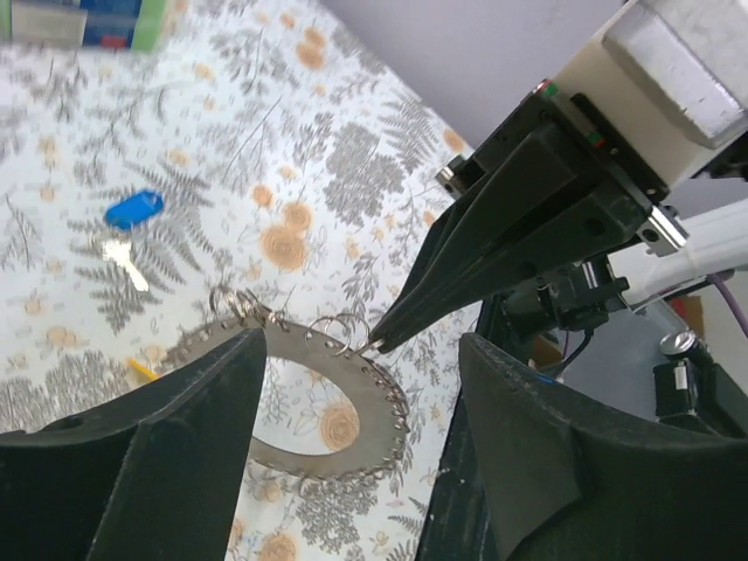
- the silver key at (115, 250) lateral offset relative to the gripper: 188 mm left
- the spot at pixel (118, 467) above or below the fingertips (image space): below
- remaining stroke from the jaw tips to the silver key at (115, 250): 156 mm
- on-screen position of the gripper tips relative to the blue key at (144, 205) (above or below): below
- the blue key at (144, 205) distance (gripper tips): 290 mm
